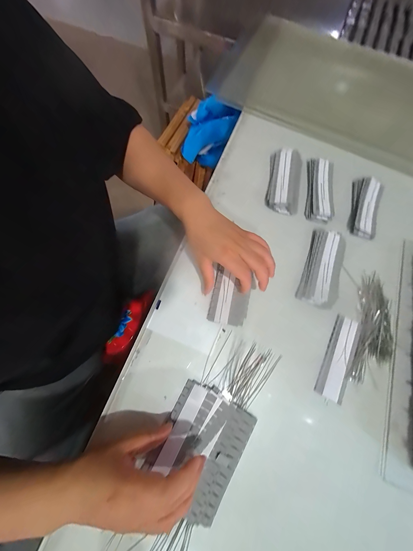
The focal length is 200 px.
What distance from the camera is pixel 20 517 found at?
0.187 meters

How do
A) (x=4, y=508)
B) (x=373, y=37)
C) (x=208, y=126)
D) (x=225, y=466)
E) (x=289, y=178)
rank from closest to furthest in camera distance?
(x=4, y=508), (x=225, y=466), (x=289, y=178), (x=208, y=126), (x=373, y=37)

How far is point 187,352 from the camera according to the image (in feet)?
1.000

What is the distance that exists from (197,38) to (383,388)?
119.9 cm

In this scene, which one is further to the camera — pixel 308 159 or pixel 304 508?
pixel 308 159

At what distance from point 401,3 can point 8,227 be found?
5.054 feet

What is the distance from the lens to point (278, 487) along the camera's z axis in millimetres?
289

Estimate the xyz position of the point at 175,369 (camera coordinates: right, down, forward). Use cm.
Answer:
(-4.6, 13.8, 29.9)

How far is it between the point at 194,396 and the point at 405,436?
0.990 ft

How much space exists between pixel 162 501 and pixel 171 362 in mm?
141

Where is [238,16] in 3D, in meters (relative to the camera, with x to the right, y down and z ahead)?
(0.155, -1.270, 1.001)

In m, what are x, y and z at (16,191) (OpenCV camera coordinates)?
(-0.301, -0.134, 0.324)

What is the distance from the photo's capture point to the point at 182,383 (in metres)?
0.294

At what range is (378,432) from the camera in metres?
0.287

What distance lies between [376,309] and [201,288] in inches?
11.22

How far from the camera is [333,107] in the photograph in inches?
31.29

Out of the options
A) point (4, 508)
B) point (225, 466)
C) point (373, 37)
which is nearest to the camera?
point (4, 508)

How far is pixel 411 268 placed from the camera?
365 millimetres

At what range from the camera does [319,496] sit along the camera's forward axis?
0.278 metres

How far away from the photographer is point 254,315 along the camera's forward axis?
0.410 metres

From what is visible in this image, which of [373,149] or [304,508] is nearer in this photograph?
[304,508]

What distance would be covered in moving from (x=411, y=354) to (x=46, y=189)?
2.112 feet

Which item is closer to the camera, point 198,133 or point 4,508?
point 4,508
